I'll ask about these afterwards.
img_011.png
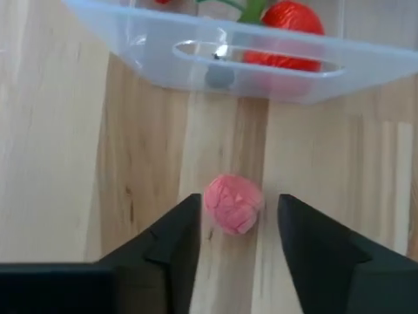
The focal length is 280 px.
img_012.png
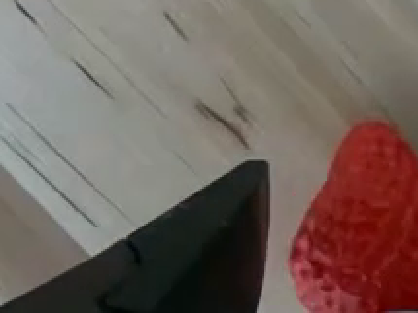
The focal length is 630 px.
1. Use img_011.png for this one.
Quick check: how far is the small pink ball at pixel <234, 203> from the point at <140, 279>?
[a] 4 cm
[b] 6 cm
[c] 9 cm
[c] 9 cm
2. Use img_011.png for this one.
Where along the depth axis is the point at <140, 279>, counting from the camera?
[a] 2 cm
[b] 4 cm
[b] 4 cm
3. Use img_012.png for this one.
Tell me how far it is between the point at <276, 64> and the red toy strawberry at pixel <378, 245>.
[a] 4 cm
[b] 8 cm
[a] 4 cm
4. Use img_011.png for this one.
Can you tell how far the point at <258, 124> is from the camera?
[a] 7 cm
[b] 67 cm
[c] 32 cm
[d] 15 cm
[d] 15 cm
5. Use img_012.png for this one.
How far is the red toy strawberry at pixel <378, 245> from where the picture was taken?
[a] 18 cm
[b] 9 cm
[b] 9 cm
